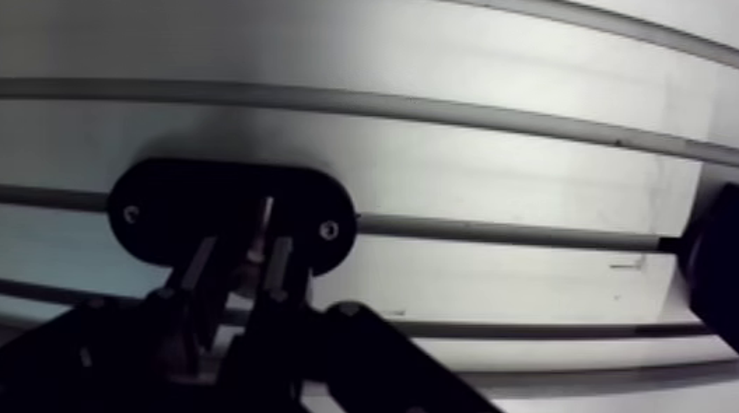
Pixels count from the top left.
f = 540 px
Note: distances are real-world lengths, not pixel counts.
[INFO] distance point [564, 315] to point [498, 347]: 1.4 in
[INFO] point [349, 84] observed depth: 8.1 in
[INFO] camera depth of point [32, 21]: 7.3 in
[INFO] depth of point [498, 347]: 9.9 in
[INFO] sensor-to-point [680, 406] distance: 10.5 in
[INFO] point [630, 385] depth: 10.2 in
